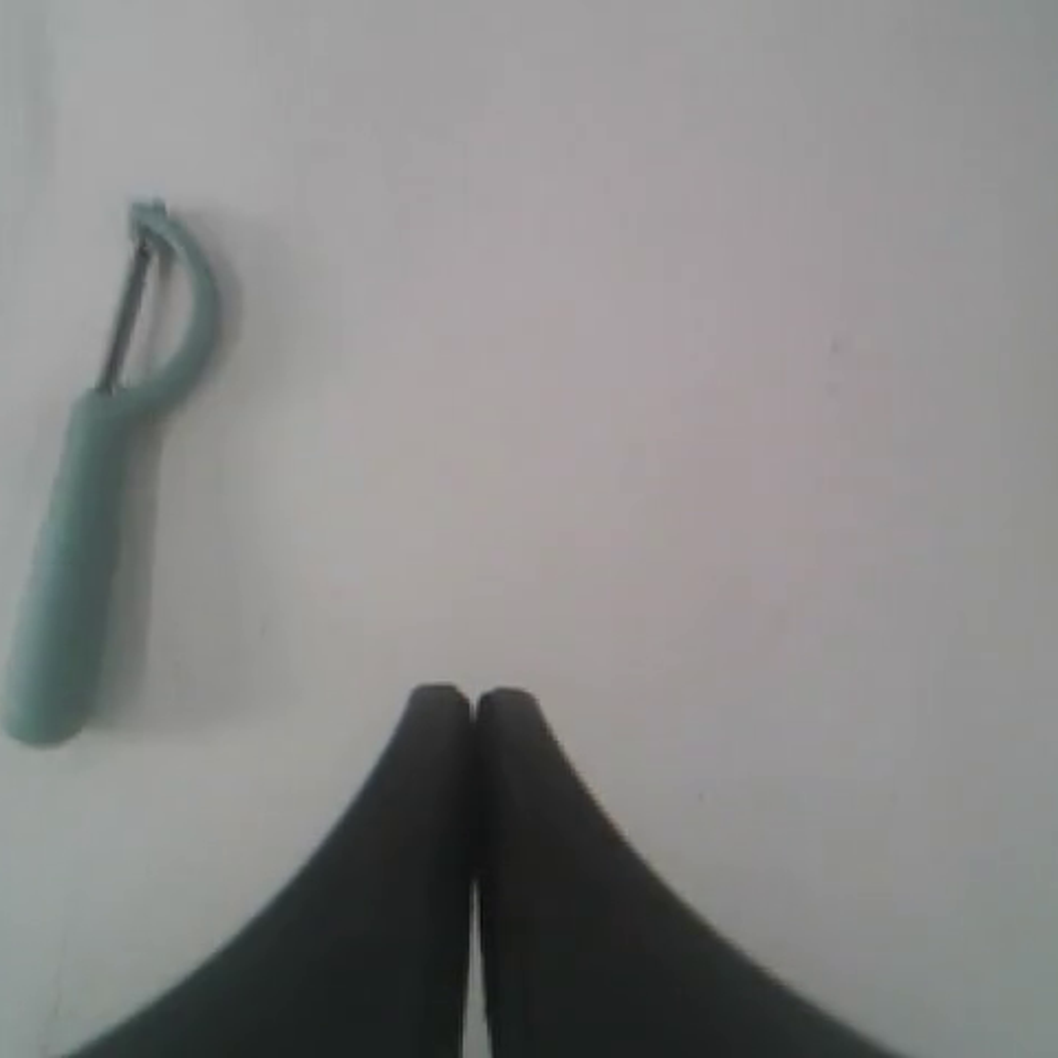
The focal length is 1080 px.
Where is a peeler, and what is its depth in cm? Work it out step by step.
Location: (60, 640)
Edges: (33, 743), (187, 230)
Span in the image = √((187 - 33)² + (743 - 230)²) = 536 px
Physical span ≈ 15.2 cm
Depth = focal length × physical span / span in the image = 1080 × 15.2 / 536 = 30.6 cm
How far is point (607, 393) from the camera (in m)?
0.32
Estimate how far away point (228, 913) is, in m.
0.29
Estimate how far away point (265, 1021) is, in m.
0.06
